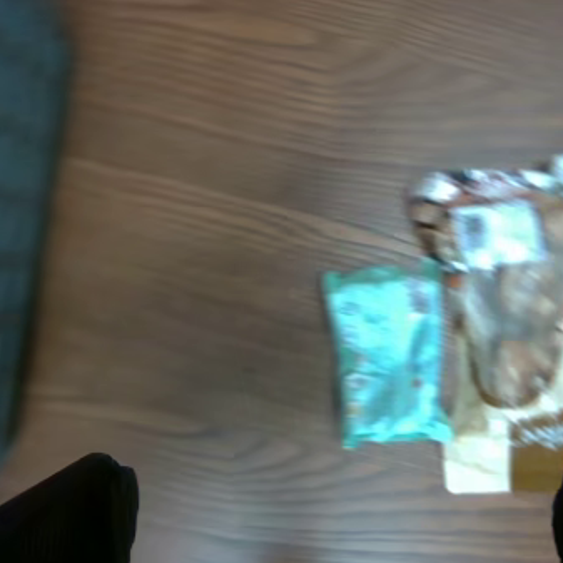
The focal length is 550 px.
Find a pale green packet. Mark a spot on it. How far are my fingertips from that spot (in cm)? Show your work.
Where the fingertips would meet: at (337, 487), depth ≈ 9.5 cm
Pale green packet: at (383, 299), depth ≈ 35.9 cm
Forward = object depth − fingertip depth = 35.9 − 9.5 = 26.4 cm
Right of the fingertips ≈ 2.8 cm
Down from the fingertips ≈ -3.1 cm
Distance = √(forward² + right² + down²) = √(26.4² + 2.8² + (-3.1)²) = 26.7 cm
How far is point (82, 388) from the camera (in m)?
0.385
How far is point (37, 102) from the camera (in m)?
0.314
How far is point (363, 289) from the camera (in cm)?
35.8
